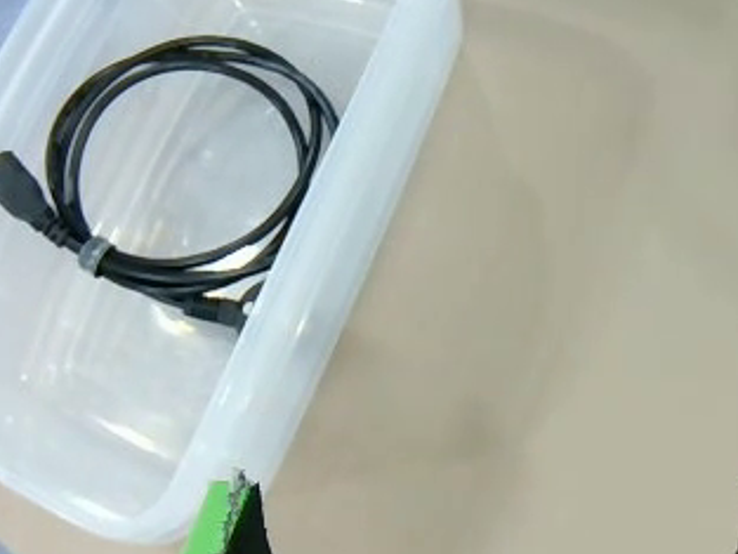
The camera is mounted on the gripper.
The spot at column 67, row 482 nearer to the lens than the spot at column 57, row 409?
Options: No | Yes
Yes

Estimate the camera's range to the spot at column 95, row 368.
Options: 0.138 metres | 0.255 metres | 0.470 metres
0.470 metres

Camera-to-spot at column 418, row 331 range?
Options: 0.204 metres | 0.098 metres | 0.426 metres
0.426 metres

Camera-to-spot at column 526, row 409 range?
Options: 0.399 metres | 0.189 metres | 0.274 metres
0.399 metres

